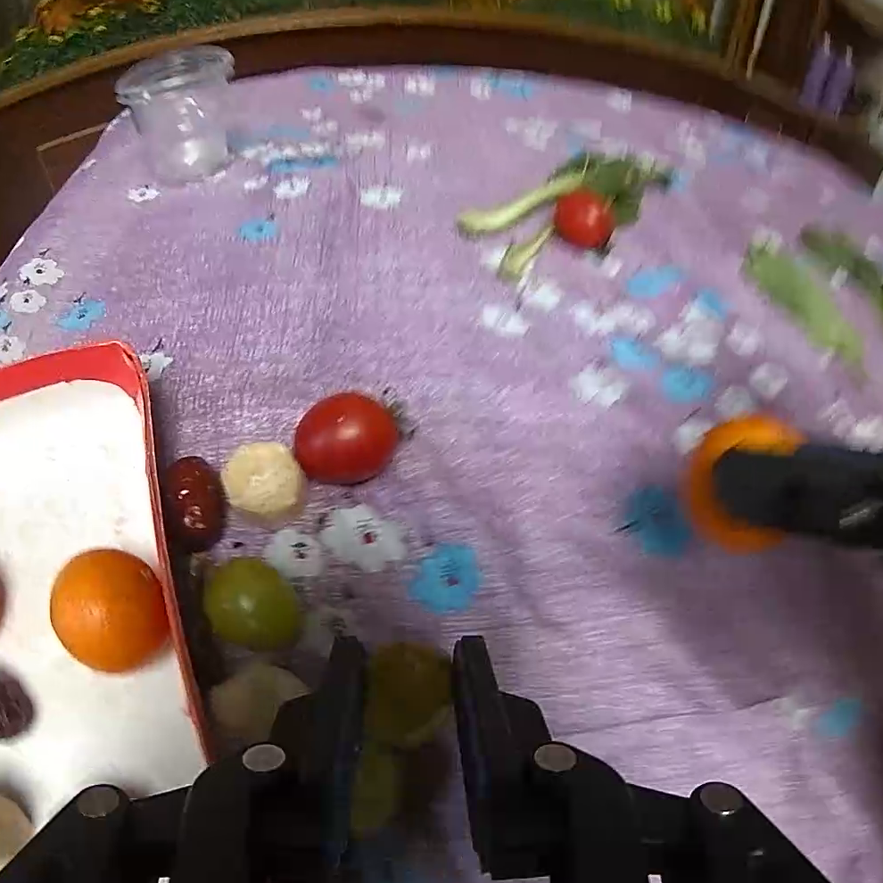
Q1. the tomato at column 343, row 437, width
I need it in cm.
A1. 3.4 centimetres or so.

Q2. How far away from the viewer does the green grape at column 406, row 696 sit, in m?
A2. I'd estimate 0.122 metres.

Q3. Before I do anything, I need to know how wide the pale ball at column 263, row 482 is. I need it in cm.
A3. Best guess: 2.4 centimetres.

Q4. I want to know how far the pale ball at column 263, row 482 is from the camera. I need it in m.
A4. I'd estimate 0.165 metres.

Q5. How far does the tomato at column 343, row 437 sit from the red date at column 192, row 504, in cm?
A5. It comes to 5.2 centimetres.

